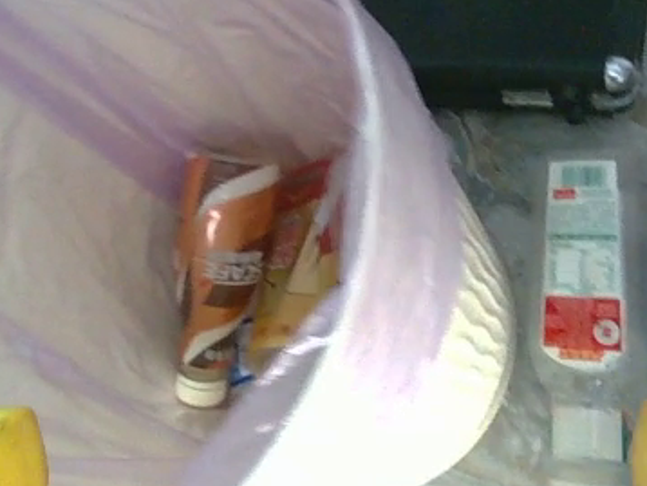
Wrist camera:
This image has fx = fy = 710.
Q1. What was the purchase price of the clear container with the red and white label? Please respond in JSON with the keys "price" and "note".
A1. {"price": null, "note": "The price cannot be determined from the photo."}

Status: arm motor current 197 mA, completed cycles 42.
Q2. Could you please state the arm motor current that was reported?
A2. The reported arm motor current is 197 mA.

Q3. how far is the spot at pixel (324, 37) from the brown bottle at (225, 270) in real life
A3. about 16.4 cm

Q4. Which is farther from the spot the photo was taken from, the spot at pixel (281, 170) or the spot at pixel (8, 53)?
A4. the spot at pixel (281, 170)

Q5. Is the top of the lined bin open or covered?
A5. The top of the lined bin is open.

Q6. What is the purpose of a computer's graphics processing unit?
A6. A graphics processing unit performs many calculations in parallel, chiefly to render images and video.

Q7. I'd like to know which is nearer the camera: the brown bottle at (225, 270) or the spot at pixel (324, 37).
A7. the spot at pixel (324, 37)

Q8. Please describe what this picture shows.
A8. The picture shows a view down into a bin lined with a translucent purplish bag and holding some discarded packaging, with a clear labelled container lying on the grey surface beside it.

